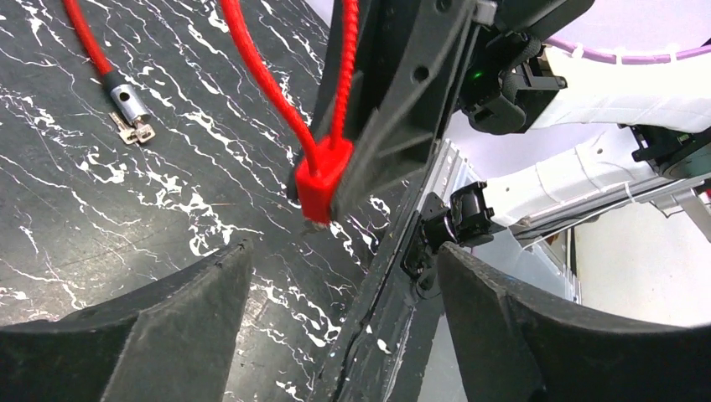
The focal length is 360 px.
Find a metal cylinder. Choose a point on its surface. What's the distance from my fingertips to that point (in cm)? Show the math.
Where the fingertips would meet: at (343, 247), depth ≈ 14.9 cm
Metal cylinder: at (132, 106), depth ≈ 39.2 cm
Ahead = object depth - fingertip depth = 39.2 - 14.9 = 24.3 cm
Right of the fingertips ≈ -23.4 cm
Down from the fingertips ≈ -12.5 cm
Total distance = √(ahead² + right² + down²) = √(24.3² + (-23.4)² + (-12.5)²) = 36.0 cm
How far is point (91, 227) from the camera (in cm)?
34.4
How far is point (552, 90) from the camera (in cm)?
28.6
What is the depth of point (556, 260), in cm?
96.7
